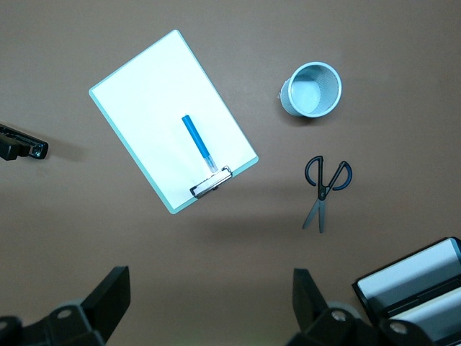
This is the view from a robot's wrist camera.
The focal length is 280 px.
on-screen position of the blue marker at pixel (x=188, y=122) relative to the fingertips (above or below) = above
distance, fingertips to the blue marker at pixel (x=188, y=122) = 42.9 cm
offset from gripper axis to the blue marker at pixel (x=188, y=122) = 7.2 cm left, then 11.7 cm up
